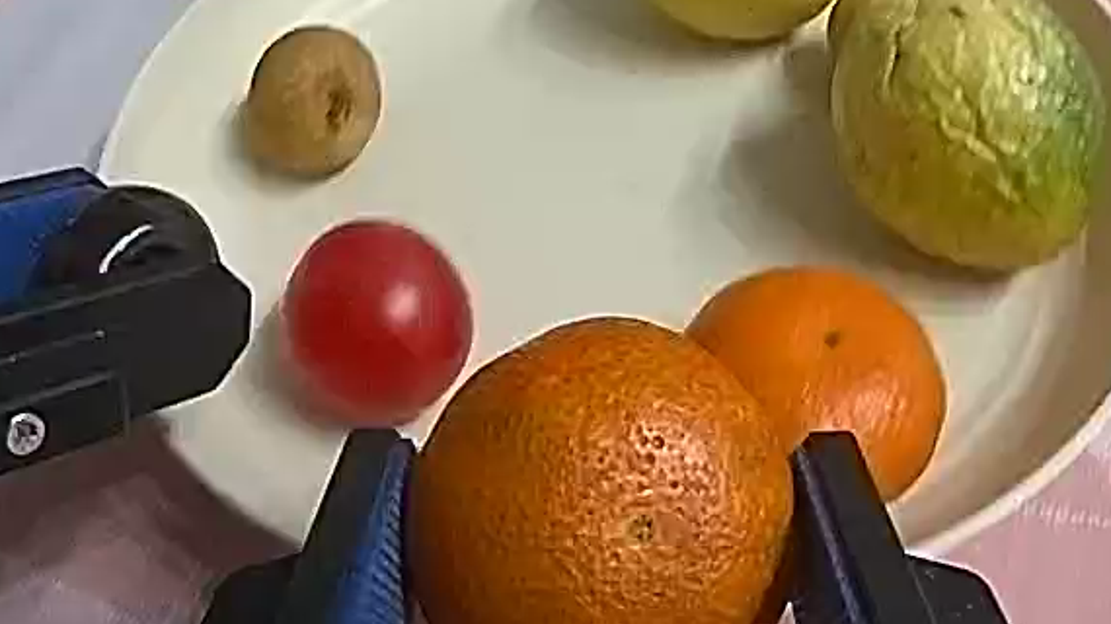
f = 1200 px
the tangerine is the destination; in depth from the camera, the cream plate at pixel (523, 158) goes closer
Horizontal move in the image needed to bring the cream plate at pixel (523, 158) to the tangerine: right.
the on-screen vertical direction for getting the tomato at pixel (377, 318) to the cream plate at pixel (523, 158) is up
